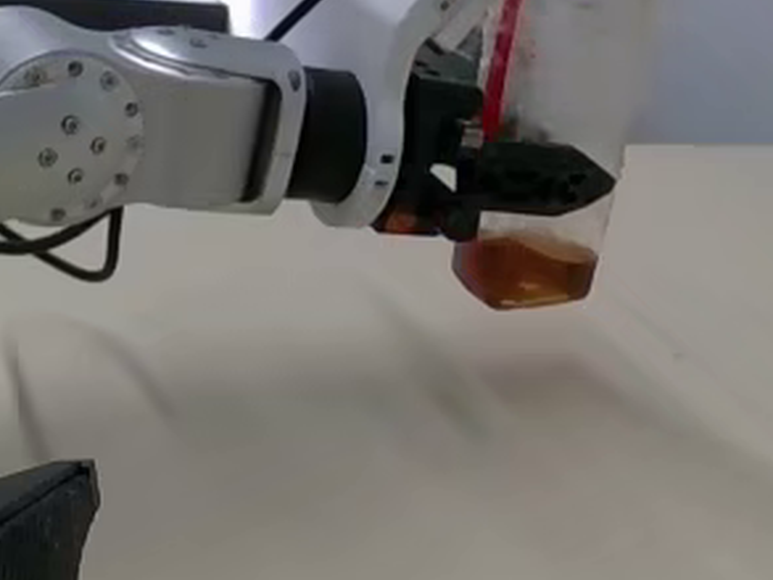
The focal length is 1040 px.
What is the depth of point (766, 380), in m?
0.496
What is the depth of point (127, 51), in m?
0.321
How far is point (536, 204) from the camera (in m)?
0.387
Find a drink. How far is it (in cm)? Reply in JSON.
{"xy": [534, 270], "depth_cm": 41.0}
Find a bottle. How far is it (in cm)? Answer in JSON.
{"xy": [571, 32], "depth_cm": 36.6}
